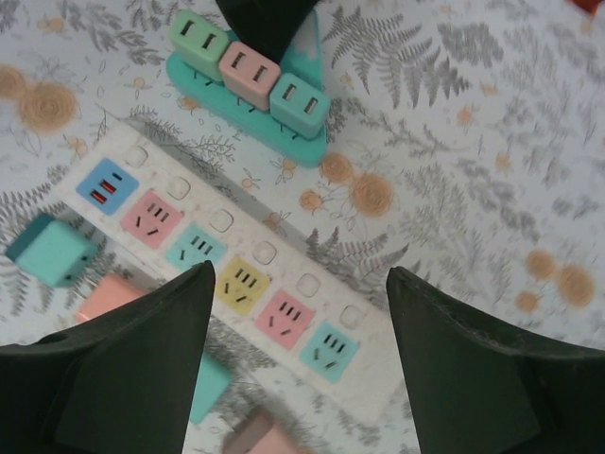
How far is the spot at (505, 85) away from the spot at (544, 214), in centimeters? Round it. 14 centimeters.
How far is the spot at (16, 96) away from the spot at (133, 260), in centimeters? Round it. 17 centimeters.
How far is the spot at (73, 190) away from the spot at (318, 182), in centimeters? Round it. 20 centimeters.
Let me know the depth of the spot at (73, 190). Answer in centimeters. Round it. 28 centimeters.
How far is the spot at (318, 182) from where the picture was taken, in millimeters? 337 millimeters.
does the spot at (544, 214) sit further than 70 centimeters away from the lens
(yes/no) No.
